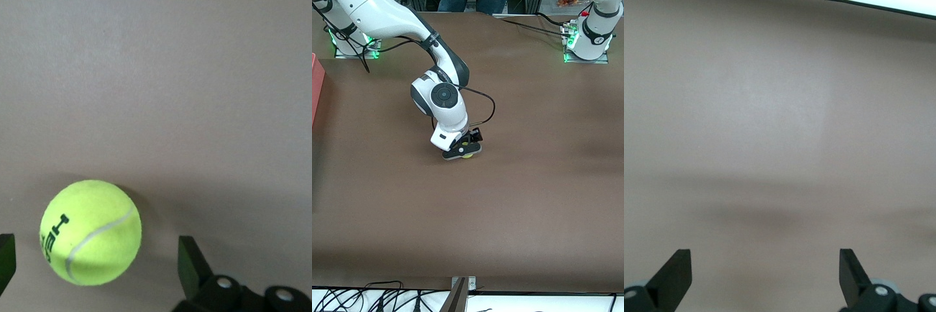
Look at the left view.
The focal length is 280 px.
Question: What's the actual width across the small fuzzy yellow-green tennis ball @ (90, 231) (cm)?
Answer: roughly 6.2 centimetres

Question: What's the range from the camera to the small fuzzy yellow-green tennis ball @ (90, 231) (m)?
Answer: roughly 0.153 metres

